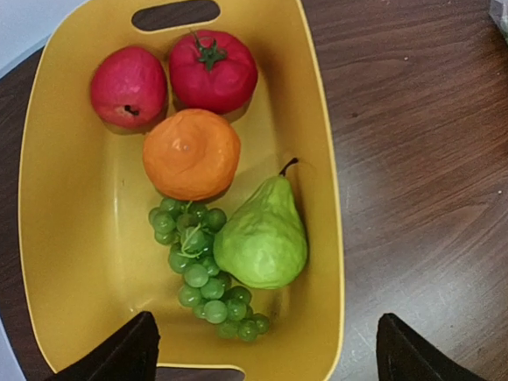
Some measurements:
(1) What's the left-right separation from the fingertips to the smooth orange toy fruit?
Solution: Left by 0.057 meters.
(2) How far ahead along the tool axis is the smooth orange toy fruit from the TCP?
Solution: About 0.148 meters.
